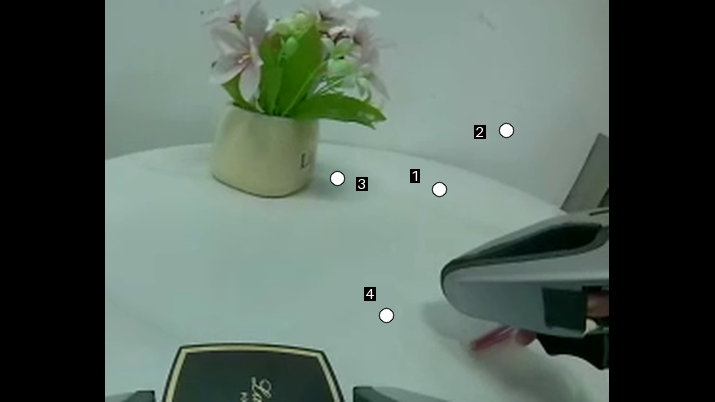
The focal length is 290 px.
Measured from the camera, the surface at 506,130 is 30.7 inches away.
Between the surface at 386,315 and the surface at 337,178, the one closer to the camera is the surface at 386,315.
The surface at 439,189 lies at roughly 19.1 inches from the camera.
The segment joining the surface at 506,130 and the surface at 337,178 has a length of 23.6 inches.
